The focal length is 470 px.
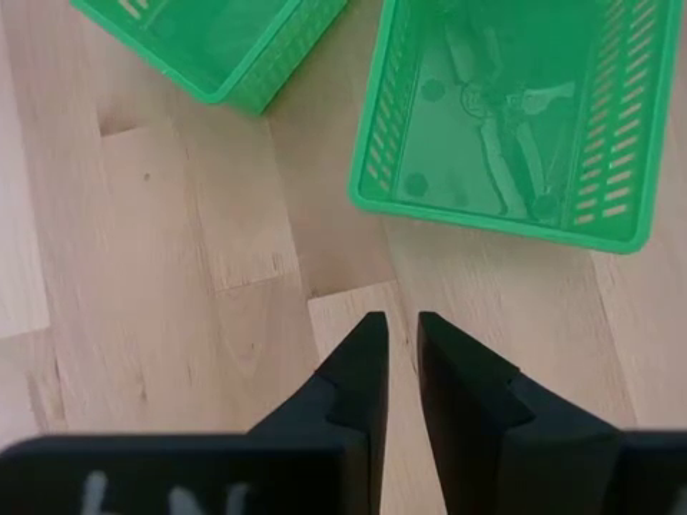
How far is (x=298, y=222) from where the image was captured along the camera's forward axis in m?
0.24

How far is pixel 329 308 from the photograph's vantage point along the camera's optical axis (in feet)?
0.77

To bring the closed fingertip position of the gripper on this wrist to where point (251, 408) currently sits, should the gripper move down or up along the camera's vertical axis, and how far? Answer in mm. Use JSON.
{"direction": "down", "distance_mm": 58}

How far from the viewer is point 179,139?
0.825ft

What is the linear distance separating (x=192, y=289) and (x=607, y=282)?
0.682ft

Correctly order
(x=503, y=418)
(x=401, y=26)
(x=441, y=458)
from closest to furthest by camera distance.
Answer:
(x=503, y=418) < (x=441, y=458) < (x=401, y=26)

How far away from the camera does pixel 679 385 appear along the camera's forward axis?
208 mm

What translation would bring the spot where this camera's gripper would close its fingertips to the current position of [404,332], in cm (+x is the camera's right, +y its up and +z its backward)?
(1.4, -1.9, -11.9)

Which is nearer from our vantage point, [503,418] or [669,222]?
[503,418]

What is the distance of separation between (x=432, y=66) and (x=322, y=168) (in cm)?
7.8

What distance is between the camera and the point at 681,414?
20.7 cm

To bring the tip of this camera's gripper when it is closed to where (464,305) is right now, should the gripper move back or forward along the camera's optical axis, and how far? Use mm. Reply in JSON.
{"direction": "forward", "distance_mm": 116}

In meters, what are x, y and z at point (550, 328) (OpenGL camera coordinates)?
(0.100, -0.034, -0.218)

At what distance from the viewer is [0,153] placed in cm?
26.5

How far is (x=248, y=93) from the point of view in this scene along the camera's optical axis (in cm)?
21.8

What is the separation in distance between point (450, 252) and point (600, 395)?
3.87 inches

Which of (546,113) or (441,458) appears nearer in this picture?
(441,458)

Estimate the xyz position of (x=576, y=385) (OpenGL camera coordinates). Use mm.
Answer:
(111, -61, -214)

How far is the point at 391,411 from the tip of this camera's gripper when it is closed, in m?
0.13

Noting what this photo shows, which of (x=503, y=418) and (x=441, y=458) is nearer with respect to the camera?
(x=503, y=418)

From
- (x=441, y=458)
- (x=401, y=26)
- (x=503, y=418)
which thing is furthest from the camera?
(x=401, y=26)

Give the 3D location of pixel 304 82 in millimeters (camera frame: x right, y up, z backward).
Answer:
(-21, 93, -245)

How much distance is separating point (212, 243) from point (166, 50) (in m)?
0.10

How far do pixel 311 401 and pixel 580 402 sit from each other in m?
0.20

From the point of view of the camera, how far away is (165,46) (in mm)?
251

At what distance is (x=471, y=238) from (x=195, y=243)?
0.467 ft

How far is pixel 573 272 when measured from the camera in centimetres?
21.8
